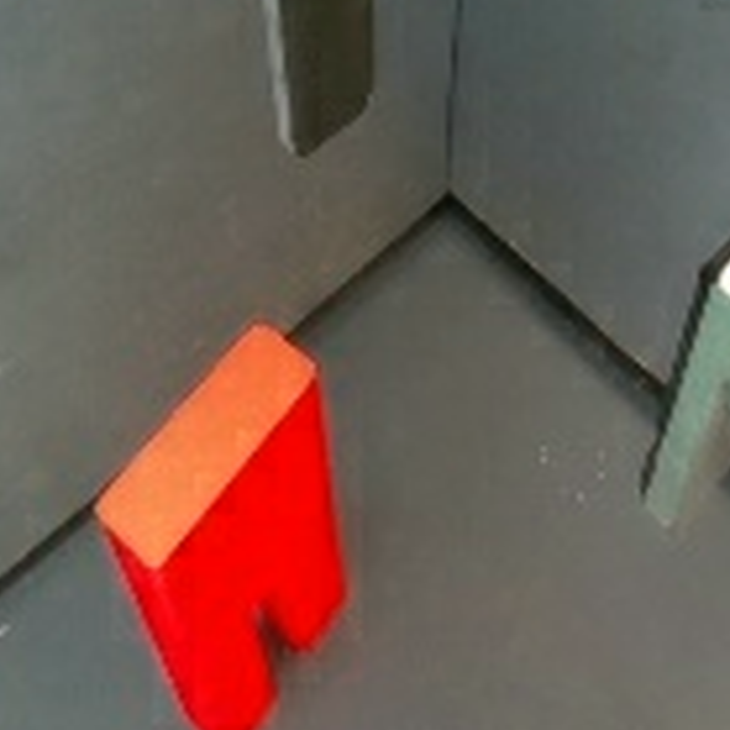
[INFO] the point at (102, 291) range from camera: 34 cm.
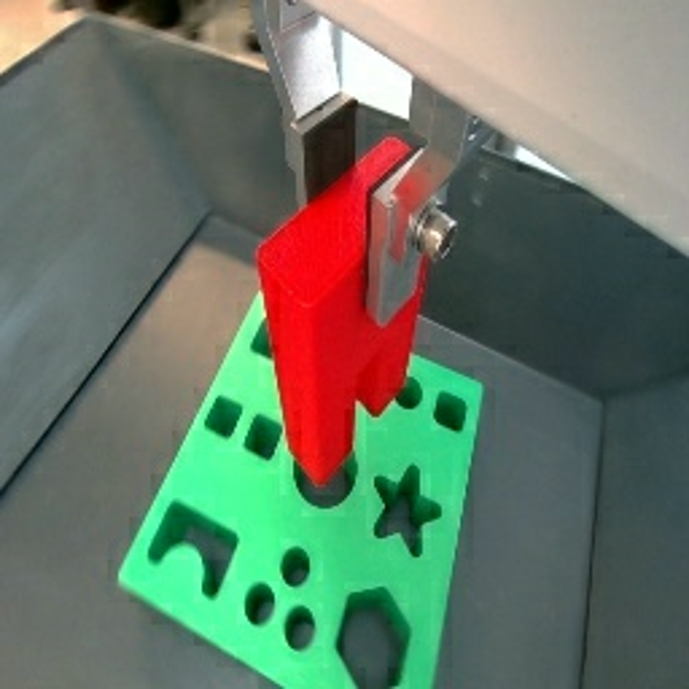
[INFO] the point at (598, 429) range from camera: 42 cm.
